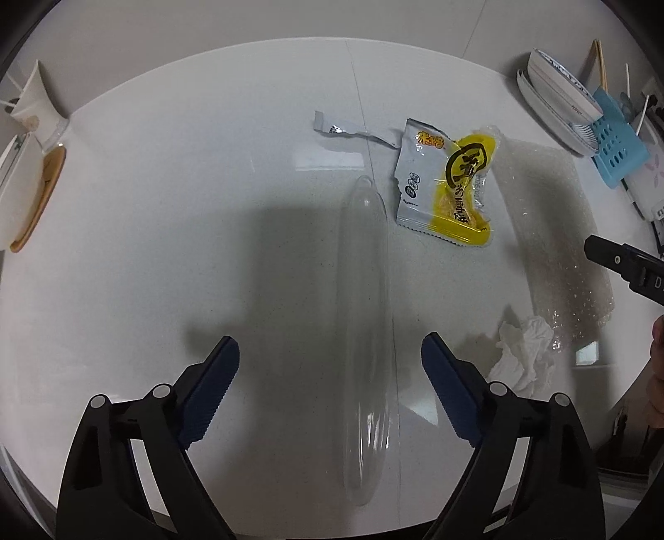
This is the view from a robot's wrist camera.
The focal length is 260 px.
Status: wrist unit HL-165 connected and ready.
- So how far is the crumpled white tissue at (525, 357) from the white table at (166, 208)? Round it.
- 11 in
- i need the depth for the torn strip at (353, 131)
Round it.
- 7 in
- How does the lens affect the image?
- Wide-angle, with curved distortion
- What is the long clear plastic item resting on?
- It is lying on the white countertop.
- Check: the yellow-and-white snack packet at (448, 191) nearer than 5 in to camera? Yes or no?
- no
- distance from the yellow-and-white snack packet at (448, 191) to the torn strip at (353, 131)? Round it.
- 3 in
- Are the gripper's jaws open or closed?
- Open
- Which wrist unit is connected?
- HL-165
